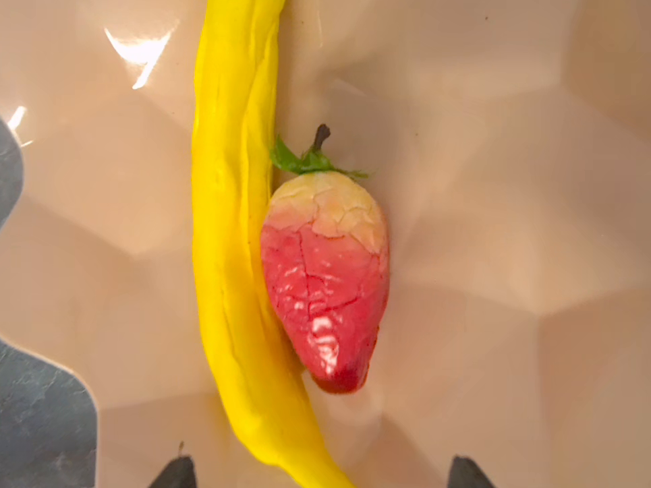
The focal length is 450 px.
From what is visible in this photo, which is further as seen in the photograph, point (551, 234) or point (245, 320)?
point (245, 320)

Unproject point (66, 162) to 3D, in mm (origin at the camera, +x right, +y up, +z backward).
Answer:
(-109, 32, -187)

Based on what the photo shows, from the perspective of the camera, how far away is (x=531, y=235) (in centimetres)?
14.8

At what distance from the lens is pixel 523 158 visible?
14.7 centimetres

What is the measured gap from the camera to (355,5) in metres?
0.164

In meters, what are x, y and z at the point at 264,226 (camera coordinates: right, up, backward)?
(-0.020, 0.006, -0.152)

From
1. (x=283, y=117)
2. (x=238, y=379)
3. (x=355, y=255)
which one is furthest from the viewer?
(x=283, y=117)

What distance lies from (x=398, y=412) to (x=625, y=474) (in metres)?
0.071

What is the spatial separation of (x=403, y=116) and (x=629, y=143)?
0.074m

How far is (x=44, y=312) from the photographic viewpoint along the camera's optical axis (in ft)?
0.600

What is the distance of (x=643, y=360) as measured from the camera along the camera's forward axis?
0.119 metres

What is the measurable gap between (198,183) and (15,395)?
8.32 inches

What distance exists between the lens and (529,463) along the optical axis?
13.5 centimetres

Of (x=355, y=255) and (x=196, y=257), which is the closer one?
(x=355, y=255)

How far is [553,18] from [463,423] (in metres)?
0.118

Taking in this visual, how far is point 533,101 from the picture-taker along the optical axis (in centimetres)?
14.2

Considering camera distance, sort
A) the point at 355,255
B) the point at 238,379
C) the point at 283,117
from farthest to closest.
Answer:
the point at 283,117
the point at 238,379
the point at 355,255

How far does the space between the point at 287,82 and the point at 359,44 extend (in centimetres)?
3.2

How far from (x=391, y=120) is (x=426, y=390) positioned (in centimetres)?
9.4

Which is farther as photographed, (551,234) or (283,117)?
(283,117)

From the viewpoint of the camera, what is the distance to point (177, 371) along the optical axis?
19.2cm

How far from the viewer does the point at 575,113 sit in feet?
0.433

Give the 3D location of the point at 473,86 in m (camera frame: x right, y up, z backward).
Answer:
(0.050, 0.050, -0.154)
